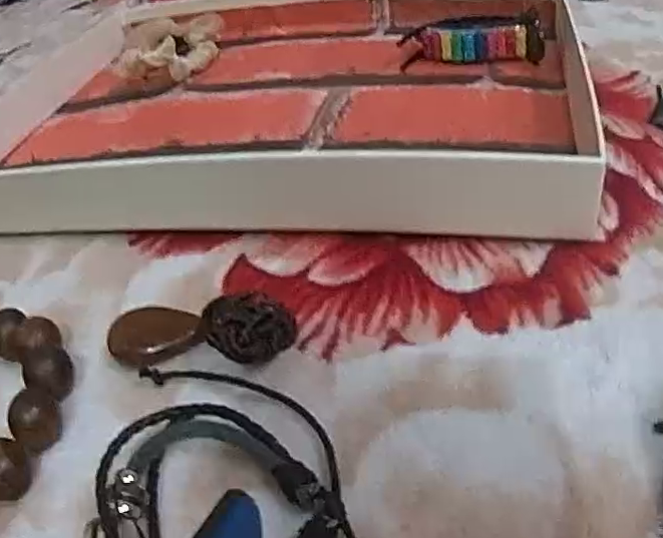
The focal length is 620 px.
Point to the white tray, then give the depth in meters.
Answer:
(269,201), 0.226 meters

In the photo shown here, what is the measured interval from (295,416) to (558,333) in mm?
83

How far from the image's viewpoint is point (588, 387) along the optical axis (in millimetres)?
162

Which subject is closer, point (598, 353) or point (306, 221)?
point (598, 353)

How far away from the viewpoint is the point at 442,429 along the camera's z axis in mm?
161

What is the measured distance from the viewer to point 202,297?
0.221 m

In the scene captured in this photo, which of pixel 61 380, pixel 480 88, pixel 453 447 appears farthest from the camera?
pixel 480 88

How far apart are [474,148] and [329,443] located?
0.508 ft

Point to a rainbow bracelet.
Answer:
(479,43)

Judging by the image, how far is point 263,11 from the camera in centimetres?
41.5

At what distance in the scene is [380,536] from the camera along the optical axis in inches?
5.46

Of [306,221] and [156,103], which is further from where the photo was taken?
[156,103]

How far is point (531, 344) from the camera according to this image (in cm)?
17.8

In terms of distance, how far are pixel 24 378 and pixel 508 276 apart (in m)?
0.169

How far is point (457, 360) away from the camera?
17.9cm

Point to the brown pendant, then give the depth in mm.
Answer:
(158, 339), 200 mm

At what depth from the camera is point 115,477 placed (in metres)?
0.152

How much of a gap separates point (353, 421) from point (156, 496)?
5.9 centimetres

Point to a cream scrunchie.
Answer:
(169,48)

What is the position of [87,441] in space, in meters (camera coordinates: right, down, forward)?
(-0.079, 0.051, 0.179)

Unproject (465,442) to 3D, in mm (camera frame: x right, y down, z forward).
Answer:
(35, 46, 156)
